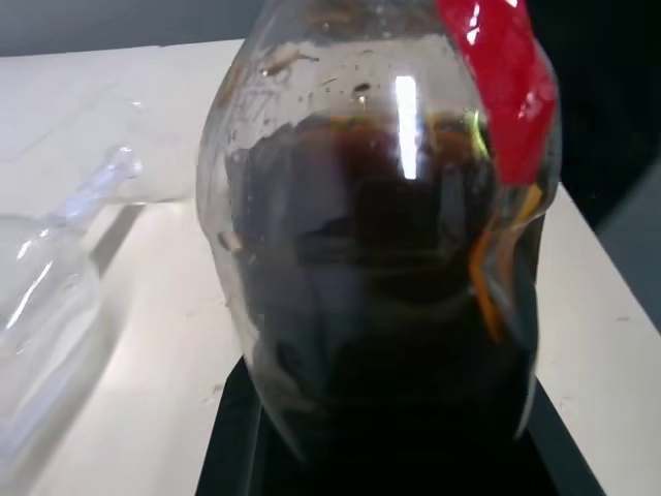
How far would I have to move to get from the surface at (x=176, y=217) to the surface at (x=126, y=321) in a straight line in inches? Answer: 3.3in
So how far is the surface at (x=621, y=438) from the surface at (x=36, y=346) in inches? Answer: 9.6in
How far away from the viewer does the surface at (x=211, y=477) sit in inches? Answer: 2.2in
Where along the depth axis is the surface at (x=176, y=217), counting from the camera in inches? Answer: 10.5in
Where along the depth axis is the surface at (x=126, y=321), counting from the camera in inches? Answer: 8.0in
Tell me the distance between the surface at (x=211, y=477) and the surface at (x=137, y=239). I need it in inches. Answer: 9.0in
